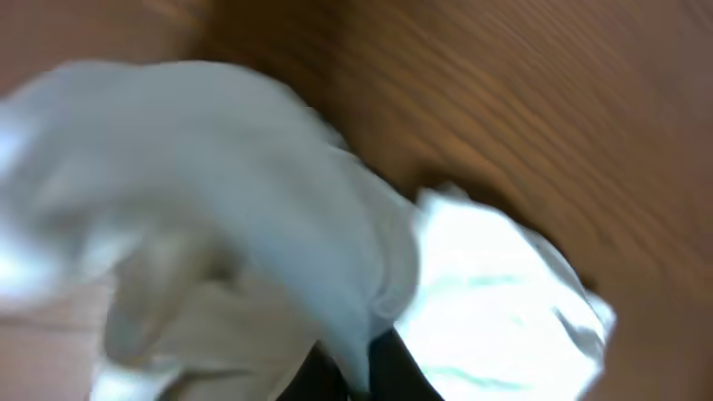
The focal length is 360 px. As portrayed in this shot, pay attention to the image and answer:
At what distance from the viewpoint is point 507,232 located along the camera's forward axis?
258 mm

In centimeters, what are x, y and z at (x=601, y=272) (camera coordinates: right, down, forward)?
(21.9, 6.4, 32.4)

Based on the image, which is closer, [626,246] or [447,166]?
[447,166]

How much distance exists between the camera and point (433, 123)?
0.246 meters

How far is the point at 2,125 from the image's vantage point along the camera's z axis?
176 mm

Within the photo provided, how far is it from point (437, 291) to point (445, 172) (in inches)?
3.36

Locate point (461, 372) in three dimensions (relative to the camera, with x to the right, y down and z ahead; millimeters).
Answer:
(77, 130, 272)

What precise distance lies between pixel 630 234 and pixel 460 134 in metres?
0.203

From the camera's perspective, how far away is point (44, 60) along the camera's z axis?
18.0 cm

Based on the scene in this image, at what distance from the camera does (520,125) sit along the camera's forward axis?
26.5 centimetres

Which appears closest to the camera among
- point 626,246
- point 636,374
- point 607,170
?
point 607,170

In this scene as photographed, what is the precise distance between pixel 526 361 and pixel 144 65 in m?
0.323

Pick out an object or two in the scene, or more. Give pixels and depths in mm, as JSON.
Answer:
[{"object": "white cloth", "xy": [223, 167], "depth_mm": 195}]

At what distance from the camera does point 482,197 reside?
0.888 ft

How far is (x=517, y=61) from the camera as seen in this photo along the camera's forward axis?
0.828 ft

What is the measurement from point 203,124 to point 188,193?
0.123 feet

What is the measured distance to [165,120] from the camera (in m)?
0.187

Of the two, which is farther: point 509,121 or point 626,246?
point 626,246
